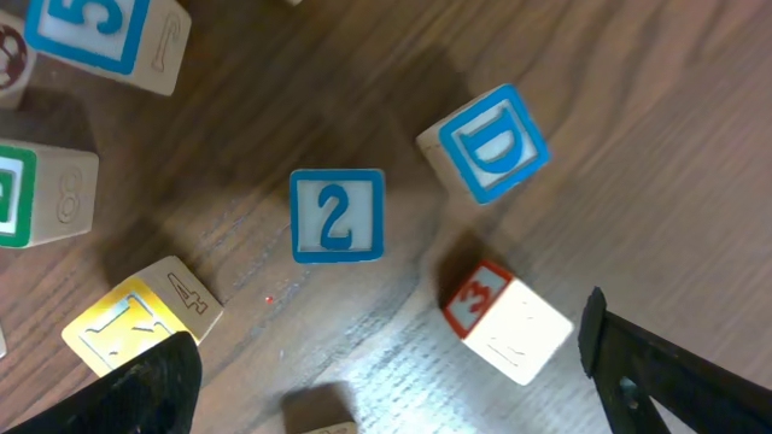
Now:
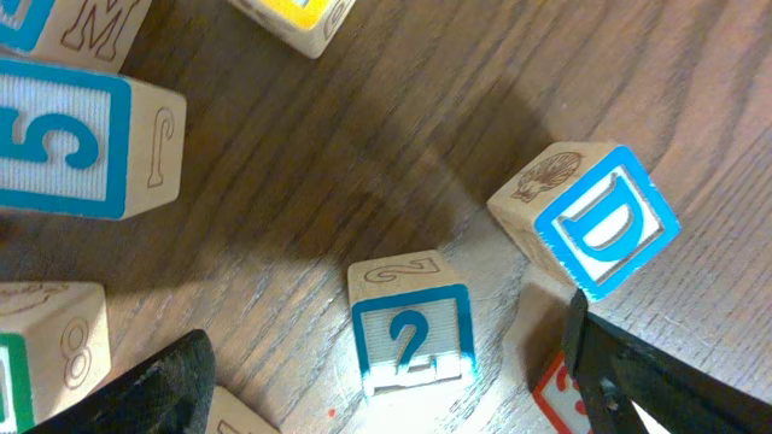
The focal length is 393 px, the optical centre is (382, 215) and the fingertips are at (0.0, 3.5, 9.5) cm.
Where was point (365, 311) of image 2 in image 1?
[301, 179]
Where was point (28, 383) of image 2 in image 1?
[32, 193]
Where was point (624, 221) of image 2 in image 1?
[507, 143]
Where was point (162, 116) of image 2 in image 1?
[172, 19]
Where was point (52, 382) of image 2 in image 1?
[49, 203]
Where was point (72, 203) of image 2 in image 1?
[94, 57]
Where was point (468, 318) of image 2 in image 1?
[380, 201]
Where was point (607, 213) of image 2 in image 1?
[494, 135]
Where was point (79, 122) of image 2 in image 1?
[111, 0]
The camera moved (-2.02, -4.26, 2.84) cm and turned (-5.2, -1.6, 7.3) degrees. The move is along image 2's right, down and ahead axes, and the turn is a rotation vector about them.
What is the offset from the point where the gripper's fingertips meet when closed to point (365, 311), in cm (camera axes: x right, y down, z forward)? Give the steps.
Same point in image 1: (301, 179)
Lens distortion: small
Without the rotation = (301, 179) rotated by (5.2, 1.6, -7.3) degrees = (305, 153)
Shift in y = 153 - 311 = -158 px
Pixels from centre = 153 - 215 = -62 px
Depth = (focal length * move down - pixels from centre * move ahead) / shift = (393 * (-4.26) - (-62) * 2.84) / (-158) = (-1674.18 - (-176.08)) / (-158) = -1498.1 / (-158) = 9.5 cm
Right of the camera = (x - centre x) * depth / focal length = (365 - 382) * 9.5 / 393 = -0.4 cm
Down from the camera = (y - centre y) * depth / focal length = (311 - 215) * 9.5 / 393 = 2.3 cm
Offset = (right, down, depth) - fingertips = (-0.4, 2.3, 9.5) - (0.0, 3.5, 9.5) = (-0.4, -1.2, 0.0) cm
Is that point where the fingertips would close? maybe
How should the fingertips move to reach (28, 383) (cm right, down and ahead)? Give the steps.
Same point in image 1: (32, 193)
Lens distortion: small
Without the rotation = (32, 193) rotated by (5.2, 1.6, -7.3) degrees = (48, 201)
Shift in y = 201 - 383 = -182 px
Pixels from centre = 201 - 215 = -14 px
Depth = (focal length * move down - pixels from centre * move ahead) / shift = (393 * (-4.26) - (-14) * 2.84) / (-182) = (-1674.18 - (-39.76)) / (-182) = -1634.42 / (-182) = 9.0 cm
Right of the camera = (x - centre x) * depth / focal length = (28 - 382) * 9.0 / 393 = -8.1 cm
Down from the camera = (y - centre y) * depth / focal length = (383 - 215) * 9.0 / 393 = 3.8 cm
Offset = (right, down, depth) - fingertips = (-8.1, 3.8, 9.0) - (0.0, 3.5, 9.5) = (-8.1, 0.3, -0.5) cm
Is that point where the fingertips would close? no
